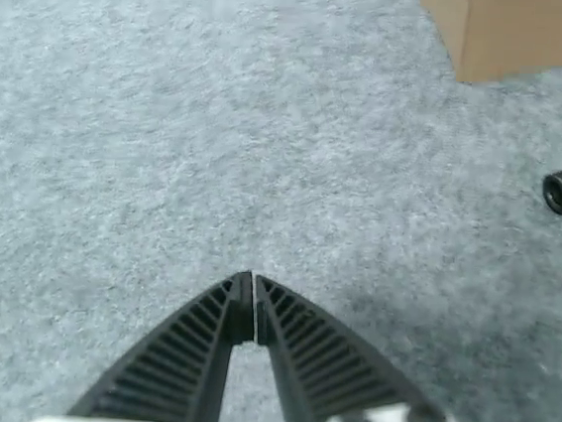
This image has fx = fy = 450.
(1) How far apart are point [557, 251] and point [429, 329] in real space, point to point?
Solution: Around 6.2 centimetres.
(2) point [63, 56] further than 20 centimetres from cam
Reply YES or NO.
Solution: YES
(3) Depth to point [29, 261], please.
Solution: 24.0 centimetres from the camera.
